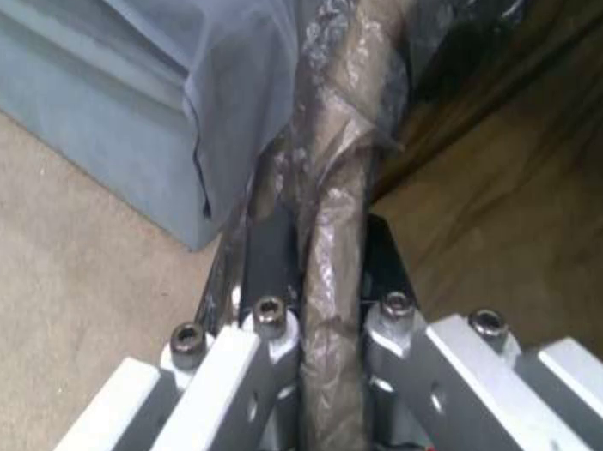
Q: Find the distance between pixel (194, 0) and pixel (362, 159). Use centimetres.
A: 31
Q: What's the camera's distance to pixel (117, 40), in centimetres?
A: 42
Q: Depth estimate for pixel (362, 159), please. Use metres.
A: 0.11
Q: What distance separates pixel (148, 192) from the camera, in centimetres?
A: 57
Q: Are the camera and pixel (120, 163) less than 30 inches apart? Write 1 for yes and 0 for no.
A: 1
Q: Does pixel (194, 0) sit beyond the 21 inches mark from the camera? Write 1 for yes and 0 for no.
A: 0
